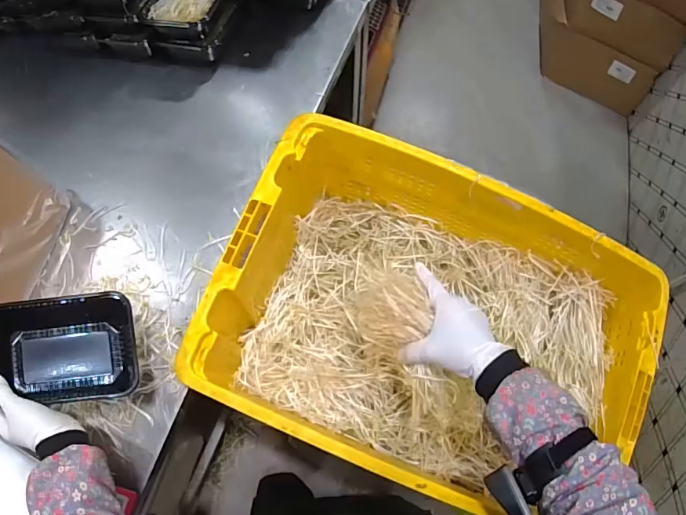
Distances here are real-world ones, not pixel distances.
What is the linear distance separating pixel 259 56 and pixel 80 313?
20.31 inches

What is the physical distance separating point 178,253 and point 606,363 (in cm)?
64.1

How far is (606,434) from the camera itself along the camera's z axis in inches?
21.60

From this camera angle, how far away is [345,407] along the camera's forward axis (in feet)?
2.136

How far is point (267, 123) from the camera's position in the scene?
29.10 inches

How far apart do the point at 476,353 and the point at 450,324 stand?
0.149 ft

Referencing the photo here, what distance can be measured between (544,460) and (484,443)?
239 millimetres

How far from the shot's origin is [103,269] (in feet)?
2.143

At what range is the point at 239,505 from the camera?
1213mm

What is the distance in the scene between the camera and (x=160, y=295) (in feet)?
2.091

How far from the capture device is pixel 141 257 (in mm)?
659

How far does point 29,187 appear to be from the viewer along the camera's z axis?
0.575 m

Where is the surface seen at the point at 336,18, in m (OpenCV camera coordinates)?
(0.007, -0.439, 0.813)

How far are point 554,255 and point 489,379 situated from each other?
0.293 m

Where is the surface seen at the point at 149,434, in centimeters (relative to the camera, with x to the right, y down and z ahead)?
(-25.2, 23.3, 57.1)

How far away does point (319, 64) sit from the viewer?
780 mm

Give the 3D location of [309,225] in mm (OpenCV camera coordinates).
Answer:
(-54, -52, 793)
